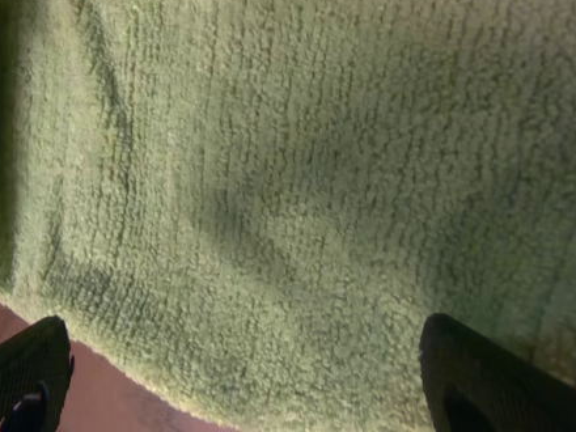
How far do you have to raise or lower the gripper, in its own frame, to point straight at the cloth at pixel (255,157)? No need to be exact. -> Go 3 cm up.
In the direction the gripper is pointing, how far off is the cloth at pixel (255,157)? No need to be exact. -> Around 3 cm forward.
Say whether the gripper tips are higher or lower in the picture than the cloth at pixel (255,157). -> The gripper tips are lower in the picture.
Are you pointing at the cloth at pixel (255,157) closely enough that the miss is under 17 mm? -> No
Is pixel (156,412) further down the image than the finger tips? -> Yes.
